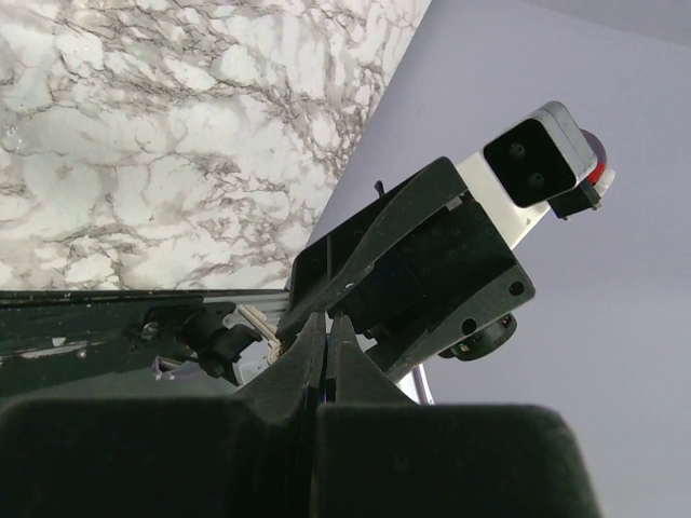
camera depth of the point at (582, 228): 76 cm
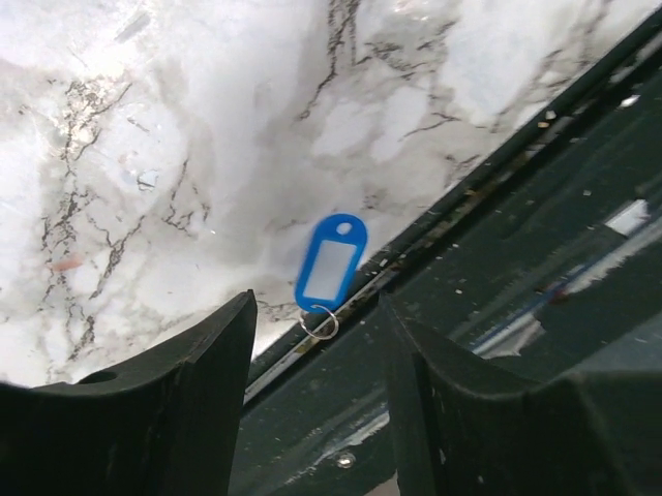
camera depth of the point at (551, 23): 13 cm
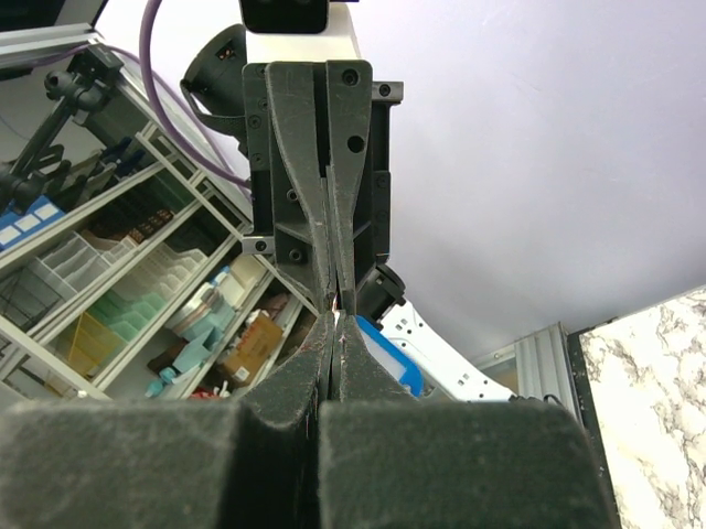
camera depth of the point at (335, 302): 16 cm
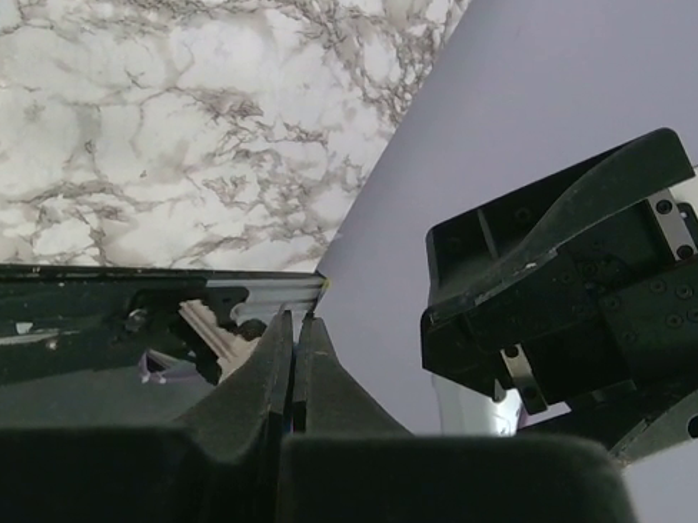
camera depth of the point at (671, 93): 73 cm
